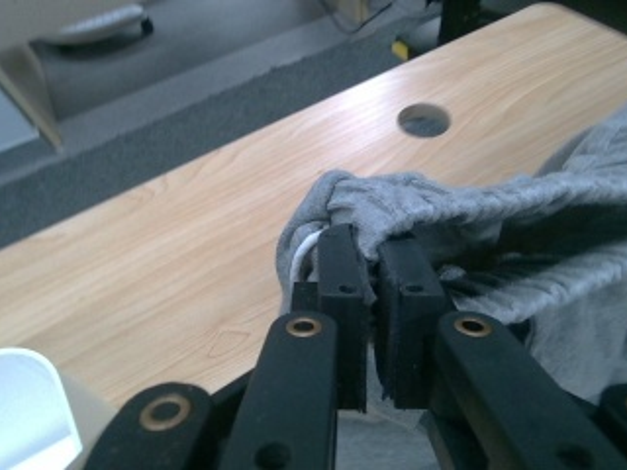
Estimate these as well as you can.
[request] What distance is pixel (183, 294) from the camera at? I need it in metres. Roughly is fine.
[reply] 0.3
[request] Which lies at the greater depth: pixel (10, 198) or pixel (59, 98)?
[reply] pixel (59, 98)
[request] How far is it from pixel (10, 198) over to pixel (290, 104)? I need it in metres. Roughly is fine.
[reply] 0.9
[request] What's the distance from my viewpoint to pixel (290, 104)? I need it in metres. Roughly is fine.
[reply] 1.4
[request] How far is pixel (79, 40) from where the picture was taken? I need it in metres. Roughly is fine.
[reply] 1.6
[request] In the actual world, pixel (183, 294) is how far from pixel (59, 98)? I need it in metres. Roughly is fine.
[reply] 1.6
